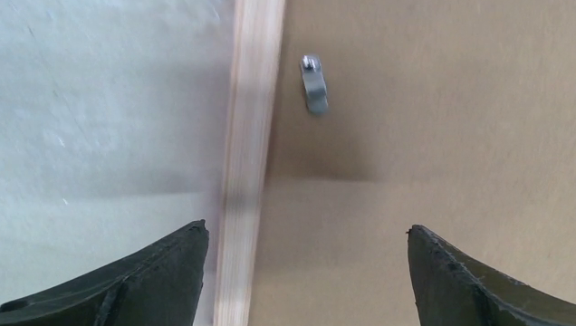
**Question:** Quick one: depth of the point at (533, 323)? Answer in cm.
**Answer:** Roughly 5.7 cm

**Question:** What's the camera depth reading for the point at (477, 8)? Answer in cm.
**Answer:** Roughly 15.3 cm

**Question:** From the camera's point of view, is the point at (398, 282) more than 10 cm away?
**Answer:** Yep

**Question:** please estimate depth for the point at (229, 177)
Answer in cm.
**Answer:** Roughly 16.9 cm

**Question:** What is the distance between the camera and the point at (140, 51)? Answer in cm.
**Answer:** Roughly 14.4 cm

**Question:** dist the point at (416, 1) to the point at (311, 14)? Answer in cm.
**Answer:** Roughly 4.2 cm

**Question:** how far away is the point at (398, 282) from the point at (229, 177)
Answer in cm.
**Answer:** Roughly 11.1 cm

